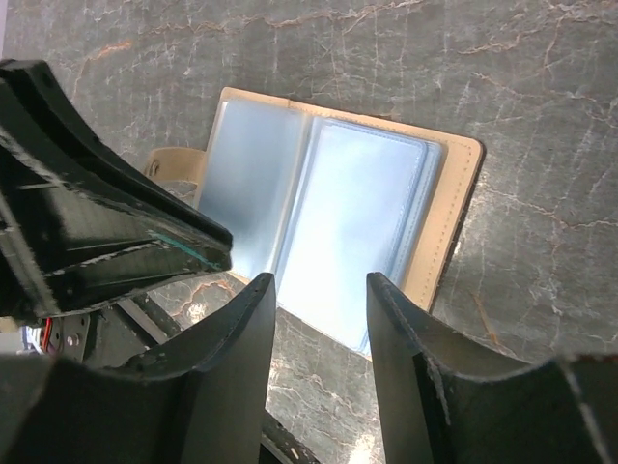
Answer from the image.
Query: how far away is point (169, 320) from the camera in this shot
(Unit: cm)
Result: 30.0
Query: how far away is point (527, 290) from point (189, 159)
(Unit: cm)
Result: 21.0
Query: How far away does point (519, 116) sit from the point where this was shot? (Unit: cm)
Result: 15.1
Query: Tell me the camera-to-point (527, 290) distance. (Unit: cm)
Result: 15.0
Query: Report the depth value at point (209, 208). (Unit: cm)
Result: 25.8
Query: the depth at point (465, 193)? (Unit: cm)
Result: 16.3
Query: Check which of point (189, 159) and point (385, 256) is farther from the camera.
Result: point (189, 159)
